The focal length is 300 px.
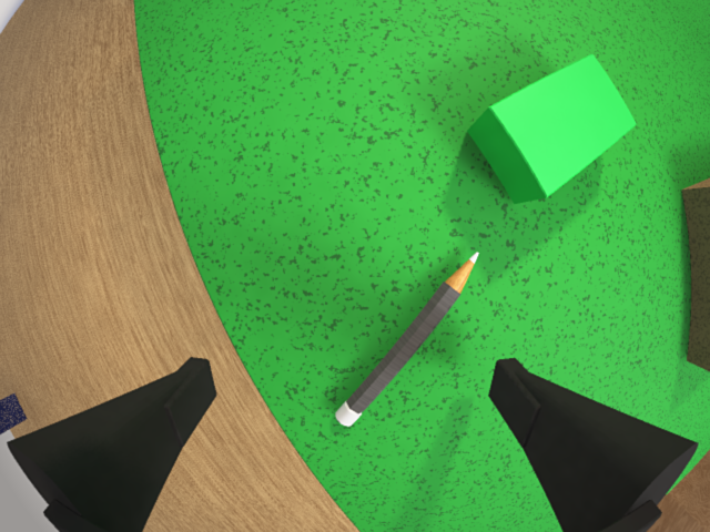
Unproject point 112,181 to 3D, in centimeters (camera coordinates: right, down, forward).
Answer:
(-101.9, -35.7, 93.5)

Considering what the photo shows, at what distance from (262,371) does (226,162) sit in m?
0.097

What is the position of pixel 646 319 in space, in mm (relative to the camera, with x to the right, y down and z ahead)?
(172, 32, 116)

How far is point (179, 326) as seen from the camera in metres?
0.976

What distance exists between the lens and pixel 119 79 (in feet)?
2.911

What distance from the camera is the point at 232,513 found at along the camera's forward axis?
1082 mm

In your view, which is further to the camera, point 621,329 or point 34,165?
point 34,165

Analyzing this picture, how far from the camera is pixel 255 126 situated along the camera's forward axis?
11.8 centimetres

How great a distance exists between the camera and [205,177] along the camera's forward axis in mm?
121

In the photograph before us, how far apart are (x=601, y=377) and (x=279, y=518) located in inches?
62.30

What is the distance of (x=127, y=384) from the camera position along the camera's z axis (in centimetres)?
103.0

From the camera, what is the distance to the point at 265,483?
1.036m

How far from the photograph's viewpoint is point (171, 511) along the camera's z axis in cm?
112.8

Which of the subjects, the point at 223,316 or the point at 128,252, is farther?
the point at 128,252

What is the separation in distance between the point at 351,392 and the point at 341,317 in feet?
0.119

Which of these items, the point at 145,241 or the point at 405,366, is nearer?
the point at 405,366

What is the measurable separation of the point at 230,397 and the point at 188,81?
112.6 cm
